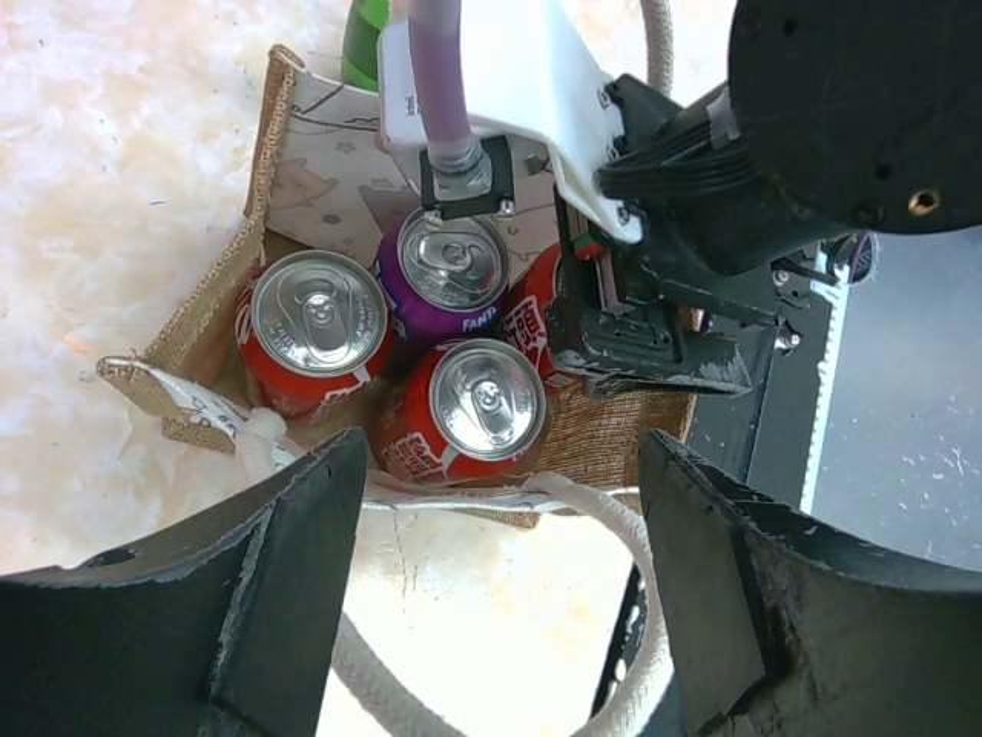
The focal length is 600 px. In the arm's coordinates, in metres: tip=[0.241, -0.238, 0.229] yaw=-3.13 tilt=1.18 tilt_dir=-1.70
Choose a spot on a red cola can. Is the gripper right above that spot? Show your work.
Red cola can: pixel (465, 415)
Where the gripper would land: (406, 494)
Gap right in the image ~ 0.016 m
Gap up in the image ~ 0.030 m
Image right, in the arm's axes = (cos(yaw), sin(yaw)) = (cos(-3.13), sin(-3.13)) = (-1.000, -0.012)
Image up, in the arm's axes = (-sin(yaw), cos(yaw)) = (0.012, -1.000)
Move = gap right * image right + gap up * image up = 0.016 * (-1.000, -0.012) + 0.030 * (0.012, -1.000) = (-0.016, -0.030) m
Target = tip + move = (0.241, -0.238) + (-0.016, -0.030) = (0.225, -0.268) m
Distance to move = sqrt((-0.016)**2 + (-0.030)**2) = 0.034 m
Lined up (within 0.02 m)? 0.034 >= 0.02, so no
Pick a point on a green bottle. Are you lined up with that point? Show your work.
Green bottle: pixel (359, 34)
Where the gripper would land: (406, 494)
Gap right in the image ~ -0.040 m
Gap up in the image ~ 0.250 m
Image right, in the arm's axes = (cos(yaw), sin(yaw)) = (cos(-3.13), sin(-3.13)) = (-1.000, -0.012)
Image up, in the arm's axes = (-sin(yaw), cos(yaw)) = (0.012, -1.000)
Move = gap right * image right + gap up * image up = -0.040 * (-1.000, -0.012) + 0.250 * (0.012, -1.000) = (0.043, -0.250) m
Target = tip + move = (0.241, -0.238) + (0.043, -0.250) = (0.284, -0.488) m
Distance to move = sqrt(0.043**2 + (-0.250)**2) = 0.254 m
Lined up (within 0.02 m)? 0.254 >= 0.02, so no
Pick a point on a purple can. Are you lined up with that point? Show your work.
Purple can: pixel (445, 275)
Where the gripper would land: (406, 494)
Gap right in the image ~ 0.005 m
Gap up in the image ~ 0.092 m
Image right, in the arm's axes = (cos(yaw), sin(yaw)) = (cos(-3.13), sin(-3.13)) = (-1.000, -0.012)
Image up, in the arm's axes = (-sin(yaw), cos(yaw)) = (0.012, -1.000)
Move = gap right * image right + gap up * image up = 0.005 * (-1.000, -0.012) + 0.092 * (0.012, -1.000) = (-0.004, -0.092) m
Target = tip + move = (0.241, -0.238) + (-0.004, -0.092) = (0.237, -0.330) m
Distance to move = sqrt((-0.004)**2 + (-0.092)**2) = 0.092 m
Lined up (within 0.02 m)? 0.092 >= 0.02, so no
